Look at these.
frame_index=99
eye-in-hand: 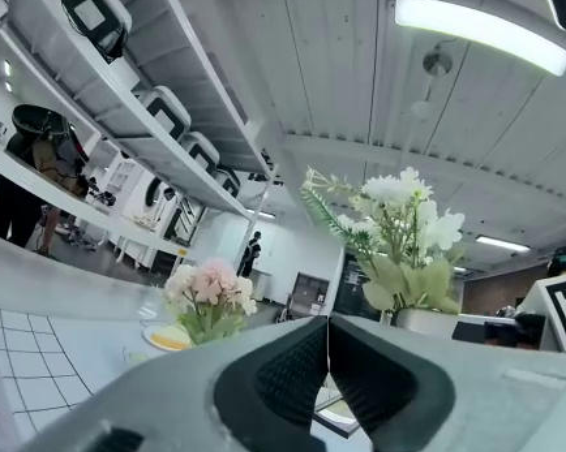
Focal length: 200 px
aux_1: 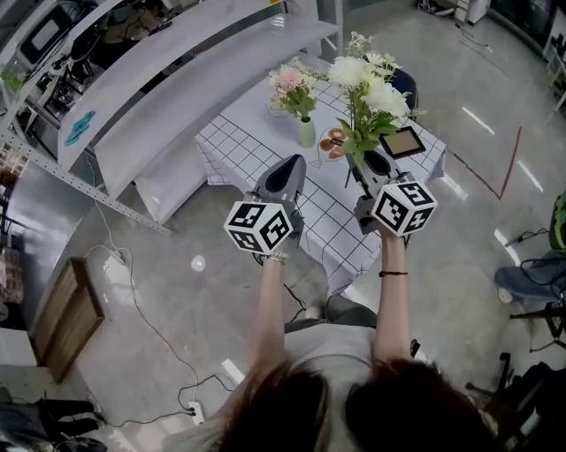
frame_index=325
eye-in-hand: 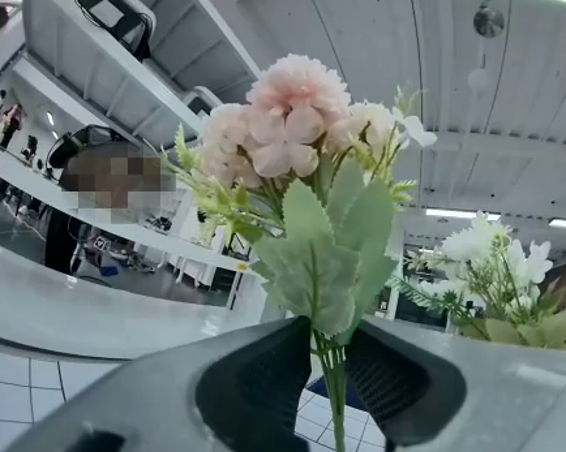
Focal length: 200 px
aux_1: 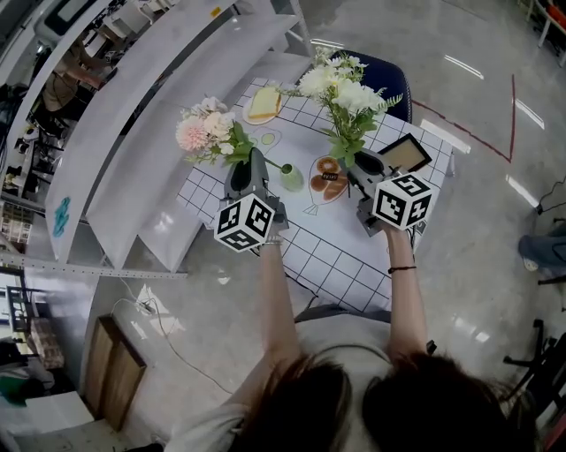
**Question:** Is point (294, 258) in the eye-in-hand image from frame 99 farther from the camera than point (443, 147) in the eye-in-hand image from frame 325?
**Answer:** Yes.

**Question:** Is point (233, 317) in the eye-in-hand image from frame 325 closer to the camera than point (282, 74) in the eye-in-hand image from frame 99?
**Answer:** Yes.

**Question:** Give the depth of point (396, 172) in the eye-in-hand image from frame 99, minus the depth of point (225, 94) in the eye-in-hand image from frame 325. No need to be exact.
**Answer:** 1.4 m.

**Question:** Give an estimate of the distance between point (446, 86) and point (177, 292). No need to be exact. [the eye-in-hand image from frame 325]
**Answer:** Approximately 4.7 m.

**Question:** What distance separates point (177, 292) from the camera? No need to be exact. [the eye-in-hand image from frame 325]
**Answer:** Approximately 3.4 m.

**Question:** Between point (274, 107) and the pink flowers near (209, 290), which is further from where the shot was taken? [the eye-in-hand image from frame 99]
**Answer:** Point (274, 107).

